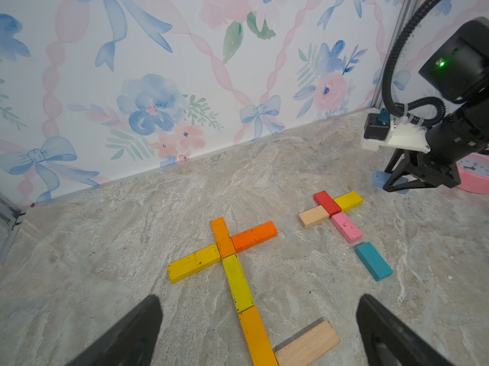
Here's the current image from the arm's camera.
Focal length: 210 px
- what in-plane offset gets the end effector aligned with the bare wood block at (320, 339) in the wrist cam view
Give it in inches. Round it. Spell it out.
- Three inches right; nine inches down
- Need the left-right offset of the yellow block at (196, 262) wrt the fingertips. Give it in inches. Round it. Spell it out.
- Four inches left
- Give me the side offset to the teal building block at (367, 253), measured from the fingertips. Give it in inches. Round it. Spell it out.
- Eight inches right
